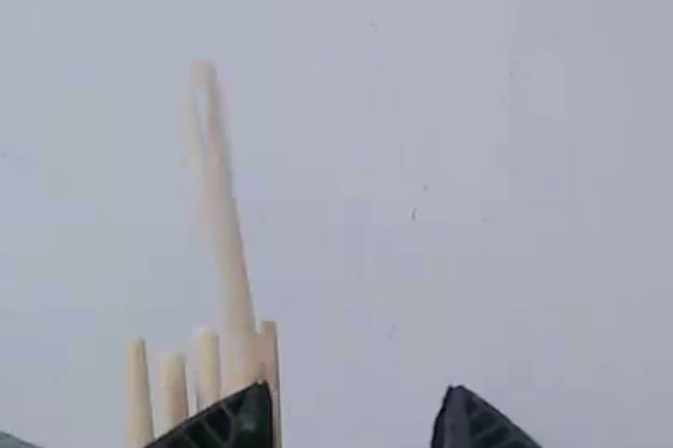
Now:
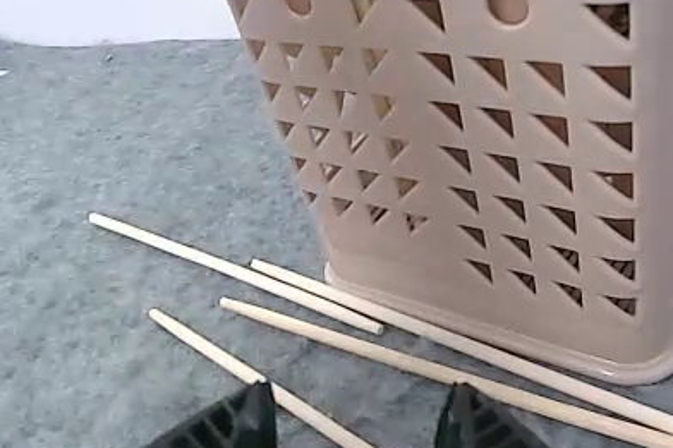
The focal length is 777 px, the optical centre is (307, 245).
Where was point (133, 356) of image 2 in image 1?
out of view
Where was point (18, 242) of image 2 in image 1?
out of view
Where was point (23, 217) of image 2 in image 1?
out of view
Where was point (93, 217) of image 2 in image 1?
out of view
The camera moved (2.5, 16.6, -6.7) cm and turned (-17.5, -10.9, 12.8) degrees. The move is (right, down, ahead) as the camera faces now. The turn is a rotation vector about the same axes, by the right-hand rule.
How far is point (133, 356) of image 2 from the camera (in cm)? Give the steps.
In image 1: out of view, so can't triangulate
Depth by eye ~ 31.5 cm
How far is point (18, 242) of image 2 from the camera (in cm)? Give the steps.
In image 1: out of view, so can't triangulate
Depth by eye ~ 40.4 cm
